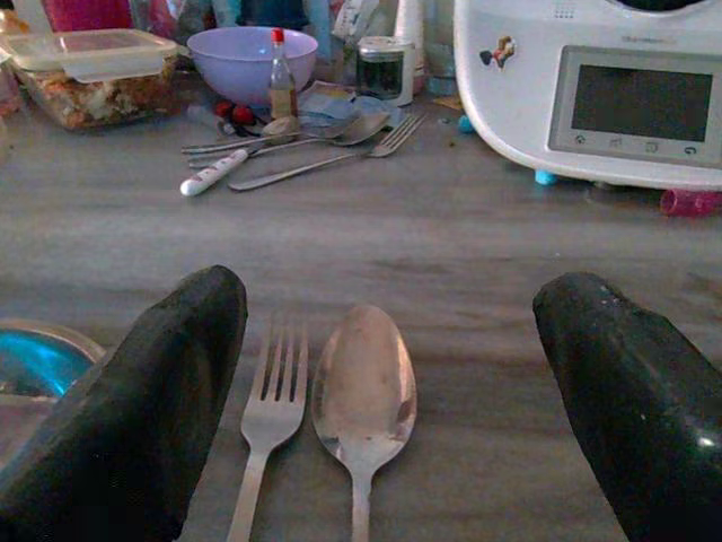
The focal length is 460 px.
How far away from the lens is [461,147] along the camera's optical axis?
41.2 cm

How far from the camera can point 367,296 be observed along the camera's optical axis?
0.771 feet

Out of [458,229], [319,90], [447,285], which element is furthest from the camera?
[319,90]

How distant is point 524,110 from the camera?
0.336 meters

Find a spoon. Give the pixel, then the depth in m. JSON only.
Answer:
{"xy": [364, 390], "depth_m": 0.178}

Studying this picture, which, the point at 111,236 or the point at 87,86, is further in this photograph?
the point at 87,86

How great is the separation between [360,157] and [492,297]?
0.642 feet

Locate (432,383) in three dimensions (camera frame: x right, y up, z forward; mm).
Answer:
(31, -49, 187)

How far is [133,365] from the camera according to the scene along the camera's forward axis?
2.49 inches

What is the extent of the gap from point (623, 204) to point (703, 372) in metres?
0.309

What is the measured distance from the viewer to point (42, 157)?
0.376m

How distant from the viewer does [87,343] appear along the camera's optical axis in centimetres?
16.7

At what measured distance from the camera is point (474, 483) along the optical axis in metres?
0.153

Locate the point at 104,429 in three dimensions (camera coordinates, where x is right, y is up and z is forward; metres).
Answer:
(-0.031, -0.020, 0.056)

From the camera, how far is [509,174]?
0.369 metres

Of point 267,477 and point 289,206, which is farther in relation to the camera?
point 289,206

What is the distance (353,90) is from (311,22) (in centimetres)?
12.6

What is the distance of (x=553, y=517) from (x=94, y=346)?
0.550ft

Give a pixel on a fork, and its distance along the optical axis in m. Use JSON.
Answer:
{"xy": [265, 417], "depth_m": 0.168}
